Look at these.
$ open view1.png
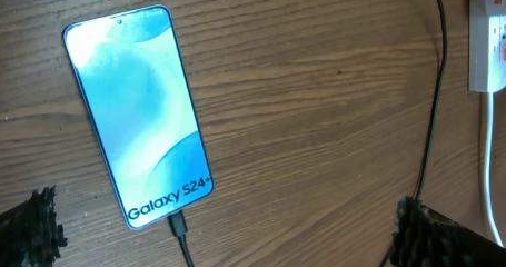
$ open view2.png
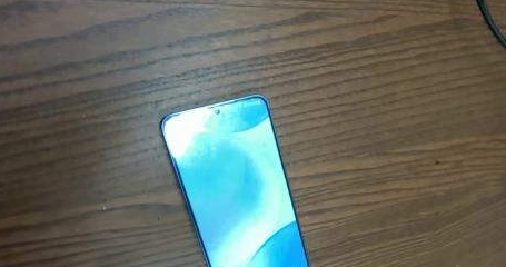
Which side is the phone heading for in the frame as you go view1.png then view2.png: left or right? right
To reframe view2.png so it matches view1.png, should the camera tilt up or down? down
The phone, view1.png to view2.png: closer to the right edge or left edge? right edge
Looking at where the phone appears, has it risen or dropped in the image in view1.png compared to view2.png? risen
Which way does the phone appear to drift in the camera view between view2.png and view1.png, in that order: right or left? left
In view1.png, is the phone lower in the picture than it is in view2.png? no
